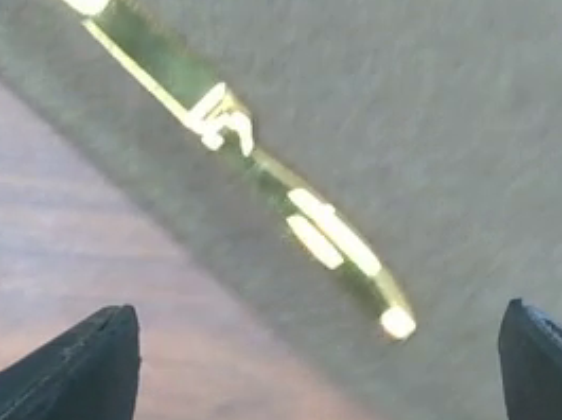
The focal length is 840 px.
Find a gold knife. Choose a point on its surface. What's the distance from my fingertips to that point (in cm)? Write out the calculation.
Where the fingertips would meet: pixel (316, 323), depth: about 14.9 cm
Gold knife: pixel (172, 73), depth: about 31.2 cm
Forward = object depth - fingertip depth = 31.2 - 14.9 = 16.3 cm
Right of the fingertips: about -5.5 cm
Down from the fingertips: about -7.4 cm
Total distance = sqrt(forward^2 + right^2 + down^2) = sqrt(16.3^2 + (-5.5)^2 + (-7.4)^2) = 18.7 cm
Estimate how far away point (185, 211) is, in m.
0.320
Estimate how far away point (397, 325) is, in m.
0.324
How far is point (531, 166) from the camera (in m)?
0.315
